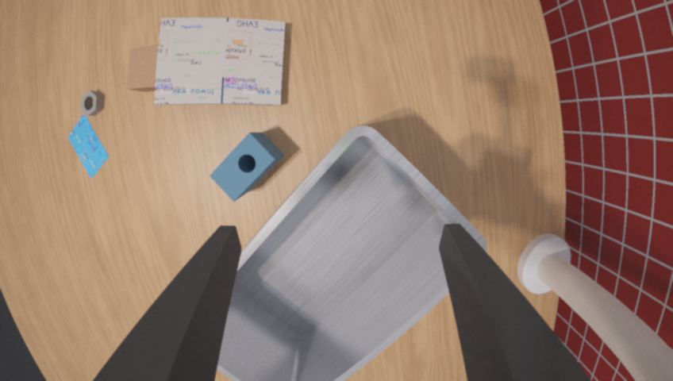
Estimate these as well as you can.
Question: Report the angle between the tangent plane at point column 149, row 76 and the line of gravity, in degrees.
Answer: about 90°

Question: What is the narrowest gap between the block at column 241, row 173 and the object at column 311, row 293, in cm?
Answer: about 4 centimeters

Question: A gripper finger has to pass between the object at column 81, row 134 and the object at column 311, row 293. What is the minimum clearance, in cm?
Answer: about 24 centimeters

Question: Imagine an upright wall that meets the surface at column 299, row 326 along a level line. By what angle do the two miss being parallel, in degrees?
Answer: about 90°

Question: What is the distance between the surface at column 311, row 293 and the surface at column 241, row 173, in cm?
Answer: about 18 centimeters

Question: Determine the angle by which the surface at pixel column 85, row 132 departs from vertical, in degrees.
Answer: about 90°

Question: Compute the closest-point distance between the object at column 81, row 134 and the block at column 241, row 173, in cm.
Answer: about 20 centimeters

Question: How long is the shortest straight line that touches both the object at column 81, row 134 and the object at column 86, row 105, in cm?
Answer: about 1 centimeter

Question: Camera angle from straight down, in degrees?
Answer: about 11°

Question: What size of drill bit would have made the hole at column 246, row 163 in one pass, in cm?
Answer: about 2 centimeters

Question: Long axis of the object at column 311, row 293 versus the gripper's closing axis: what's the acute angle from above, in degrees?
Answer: about 47°

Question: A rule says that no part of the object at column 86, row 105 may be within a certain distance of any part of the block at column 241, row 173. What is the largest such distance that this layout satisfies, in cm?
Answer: about 22 centimeters

